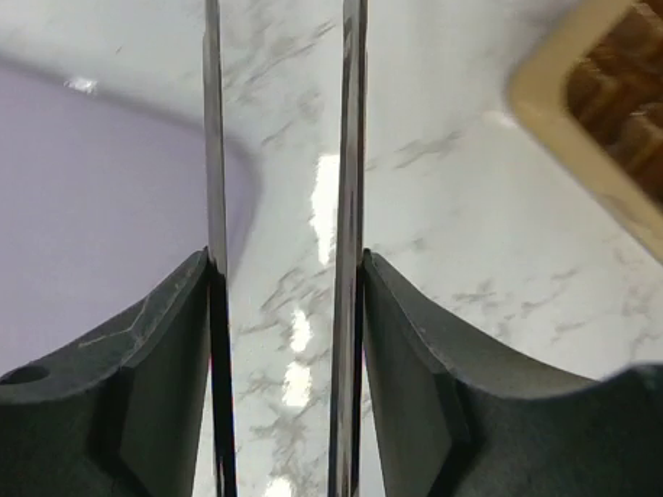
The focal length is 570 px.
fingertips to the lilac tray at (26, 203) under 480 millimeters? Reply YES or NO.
YES

